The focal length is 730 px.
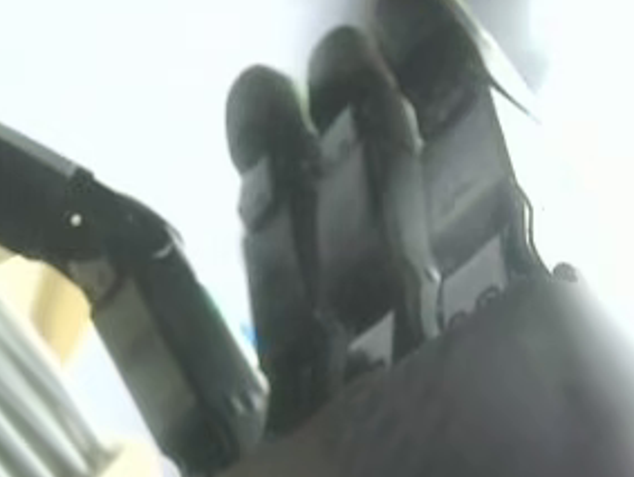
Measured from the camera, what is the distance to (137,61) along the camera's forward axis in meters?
0.253

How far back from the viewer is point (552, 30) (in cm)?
36.7

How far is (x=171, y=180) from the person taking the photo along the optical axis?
31.0 centimetres

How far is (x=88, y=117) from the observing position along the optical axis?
245 millimetres

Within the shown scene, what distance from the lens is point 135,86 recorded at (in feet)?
0.848
